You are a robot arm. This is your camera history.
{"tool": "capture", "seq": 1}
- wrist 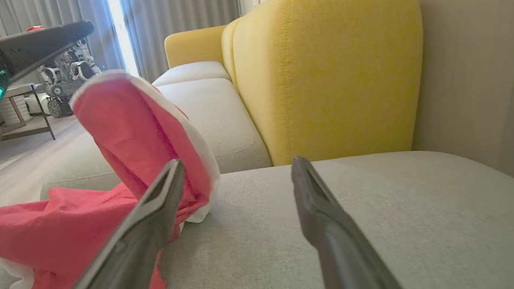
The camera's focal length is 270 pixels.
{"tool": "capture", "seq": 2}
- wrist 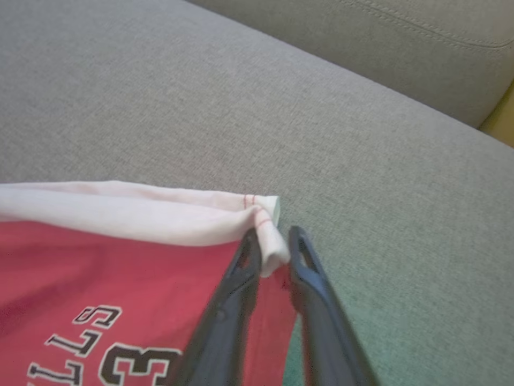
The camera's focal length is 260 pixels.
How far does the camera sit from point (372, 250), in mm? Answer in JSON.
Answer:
{"answer_mm": 150}
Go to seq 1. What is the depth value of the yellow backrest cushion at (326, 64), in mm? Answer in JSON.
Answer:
{"answer_mm": 514}
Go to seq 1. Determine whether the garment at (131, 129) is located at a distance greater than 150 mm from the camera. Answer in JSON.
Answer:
{"answer": true}
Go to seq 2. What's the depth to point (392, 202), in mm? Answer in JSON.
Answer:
{"answer_mm": 164}
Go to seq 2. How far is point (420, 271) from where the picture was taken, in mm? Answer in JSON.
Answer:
{"answer_mm": 144}
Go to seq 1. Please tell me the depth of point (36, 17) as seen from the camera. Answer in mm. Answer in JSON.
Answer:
{"answer_mm": 3042}
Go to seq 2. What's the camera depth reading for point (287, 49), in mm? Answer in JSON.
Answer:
{"answer_mm": 235}
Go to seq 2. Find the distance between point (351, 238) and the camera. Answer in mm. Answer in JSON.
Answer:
{"answer_mm": 153}
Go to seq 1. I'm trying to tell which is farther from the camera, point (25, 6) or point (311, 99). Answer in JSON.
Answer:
{"answer": "point (25, 6)"}
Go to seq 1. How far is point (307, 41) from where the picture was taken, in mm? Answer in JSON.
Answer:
{"answer_mm": 498}
